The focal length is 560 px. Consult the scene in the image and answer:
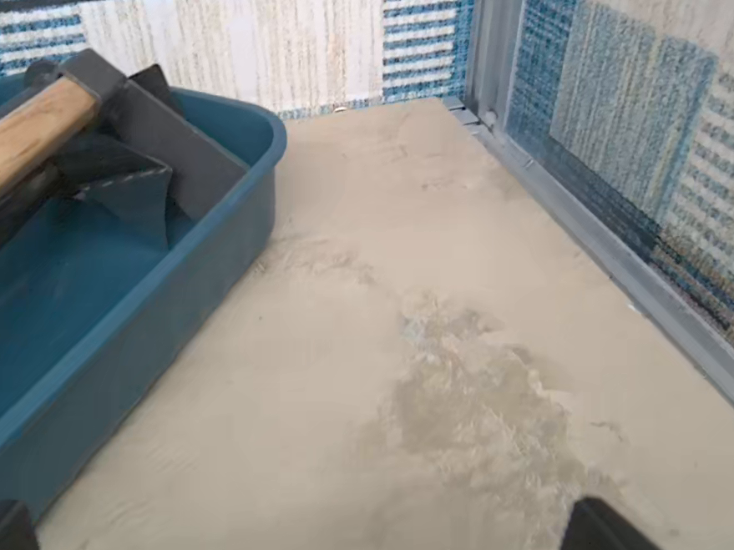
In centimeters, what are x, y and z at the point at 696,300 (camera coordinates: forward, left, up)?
(39.0, -20.5, -1.2)

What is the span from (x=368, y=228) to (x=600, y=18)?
222mm

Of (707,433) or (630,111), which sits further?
(630,111)

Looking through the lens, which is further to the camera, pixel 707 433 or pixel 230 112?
pixel 230 112

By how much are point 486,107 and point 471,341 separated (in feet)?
0.99

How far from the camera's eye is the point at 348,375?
0.944 ft

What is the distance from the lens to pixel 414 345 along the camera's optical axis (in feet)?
1.00

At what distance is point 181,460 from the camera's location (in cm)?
25.0

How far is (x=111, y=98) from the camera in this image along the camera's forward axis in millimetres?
300

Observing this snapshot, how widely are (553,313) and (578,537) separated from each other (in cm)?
23.3

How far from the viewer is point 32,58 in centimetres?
41.8

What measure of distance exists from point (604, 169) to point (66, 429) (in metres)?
0.40

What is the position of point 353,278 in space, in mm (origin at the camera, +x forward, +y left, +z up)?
(338, 10, -1)

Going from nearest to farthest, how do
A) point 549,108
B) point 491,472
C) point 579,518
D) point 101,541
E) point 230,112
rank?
point 579,518 → point 101,541 → point 491,472 → point 230,112 → point 549,108

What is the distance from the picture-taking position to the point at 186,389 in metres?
0.28

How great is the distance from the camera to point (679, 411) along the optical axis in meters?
0.28

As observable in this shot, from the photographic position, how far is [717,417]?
28.1 centimetres

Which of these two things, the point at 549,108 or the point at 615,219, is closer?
the point at 615,219

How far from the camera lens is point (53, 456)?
204 mm

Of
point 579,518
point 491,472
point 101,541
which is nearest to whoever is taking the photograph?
point 579,518

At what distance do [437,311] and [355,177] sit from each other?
137mm

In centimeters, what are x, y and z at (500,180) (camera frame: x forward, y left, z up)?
(41.6, -9.3, 6.5)

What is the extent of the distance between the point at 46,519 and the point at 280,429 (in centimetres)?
10.4
